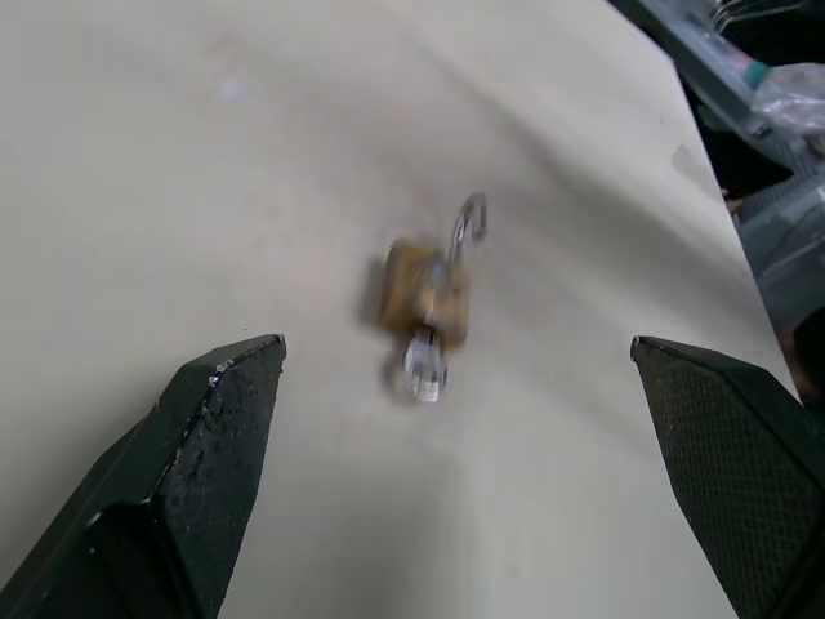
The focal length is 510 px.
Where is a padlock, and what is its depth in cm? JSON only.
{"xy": [424, 290], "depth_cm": 12.0}
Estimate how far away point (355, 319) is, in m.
0.119
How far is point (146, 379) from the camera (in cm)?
8.2
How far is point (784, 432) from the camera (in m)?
0.063
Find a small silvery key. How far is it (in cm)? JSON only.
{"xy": [419, 366], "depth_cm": 11.5}
